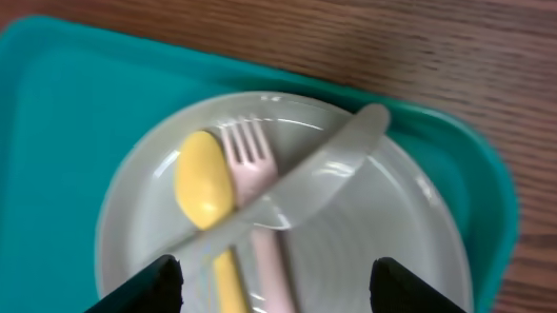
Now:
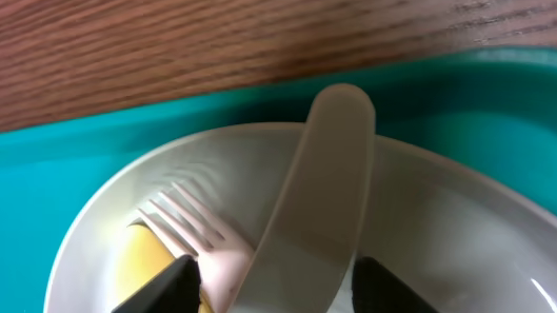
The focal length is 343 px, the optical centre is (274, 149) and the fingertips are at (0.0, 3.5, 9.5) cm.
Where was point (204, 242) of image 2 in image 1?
[251, 157]
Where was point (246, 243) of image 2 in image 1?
[276, 165]
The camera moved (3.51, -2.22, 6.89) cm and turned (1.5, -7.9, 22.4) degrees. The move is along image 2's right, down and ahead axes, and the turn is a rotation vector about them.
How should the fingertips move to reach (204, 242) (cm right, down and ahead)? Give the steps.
In image 1: (251, 157)
Lens distortion: small
With the camera's turn undone = (251, 157) rotated by (-1.5, 7.9, -22.4) degrees = (304, 165)
Parallax in x = 304 - 204 = 100 px
Pixels from centre = 304 - 274 = 30 px
Depth = (focal length × move right - pixels from centre × move ahead) / parallax = (343 × 3.51 - 30 × 6.89) / 100 = (1203.93 - 206.7) / 100 = 997.23 / 100 = 10.0 cm
Right of the camera = (x - centre x) × depth / focal length = (204 - 274) × 10.0 / 343 = -2.0 cm
Down from the camera = (y - centre y) × depth / focal length = (242 - 149) × 10.0 / 343 = 2.7 cm
Offset = (right, down, depth) - fingertips = (-2.0, 2.7, 10.0) - (0.0, 3.5, 9.5) = (-2.0, -0.8, 0.5) cm
Would closing now pinch that exact spot? maybe
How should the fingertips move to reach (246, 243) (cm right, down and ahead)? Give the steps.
In image 1: (276, 165)
Lens distortion: small
With the camera's turn undone = (276, 165) rotated by (-1.5, 7.9, -22.4) degrees = (330, 163)
Parallax in x = 330 - 246 = 84 px
Pixels from centre = 330 - 274 = 56 px
Depth = (focal length × move right - pixels from centre × move ahead) / parallax = (343 × 3.51 - 56 × 6.89) / 84 = (1203.93 - 385.84) / 84 = 818.09 / 84 = 9.7 cm
Right of the camera = (x - centre x) × depth / focal length = (246 - 274) × 9.7 / 343 = -0.8 cm
Down from the camera = (y - centre y) × depth / focal length = (243 - 149) × 9.7 / 343 = 2.7 cm
Offset = (right, down, depth) - fingertips = (-0.8, 2.7, 9.7) - (0.0, 3.5, 9.5) = (-0.8, -0.8, 0.2) cm
Would closing now pinch that exact spot? maybe
